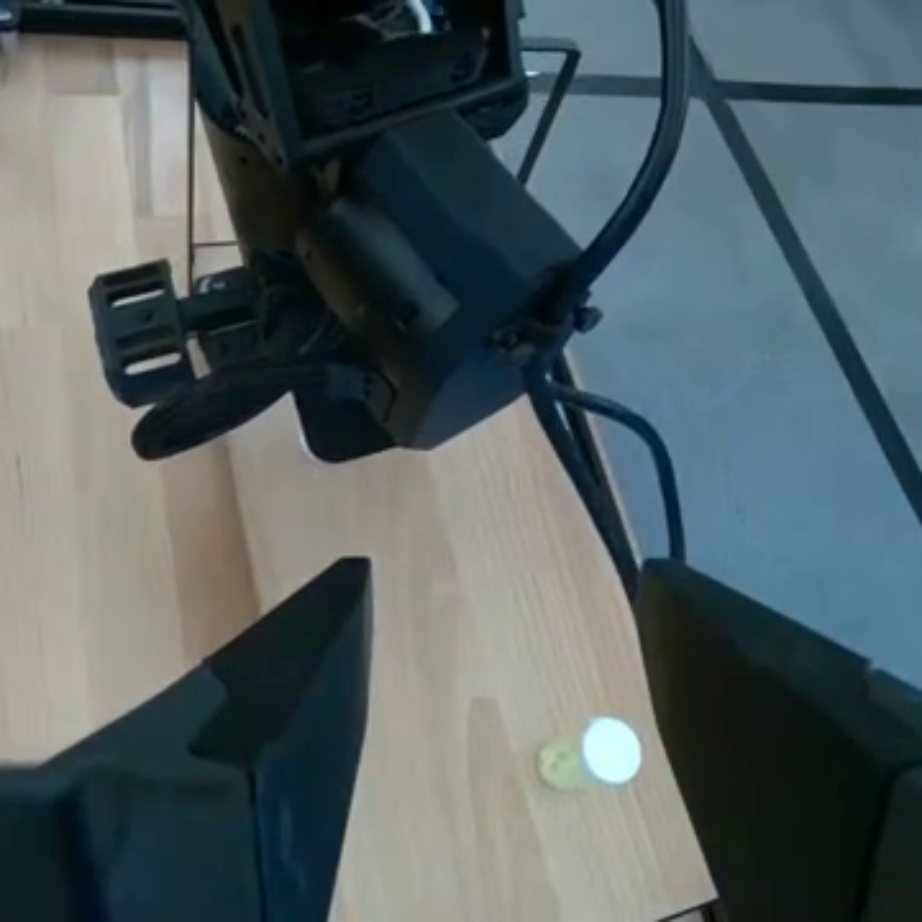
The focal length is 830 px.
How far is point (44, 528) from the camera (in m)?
0.439
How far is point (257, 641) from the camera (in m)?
0.078
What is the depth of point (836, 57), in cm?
247.3
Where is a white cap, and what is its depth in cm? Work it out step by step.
Position in the image: (613, 754)
Opposite edges: (612, 718), (612, 784)
Span in pixels = 784 - 718 = 66 px
Actual span ≈ 2.7 cm
Distance = focal length × actual span / span in pixels = 830 × 2.7 / 66 = 34.0 cm
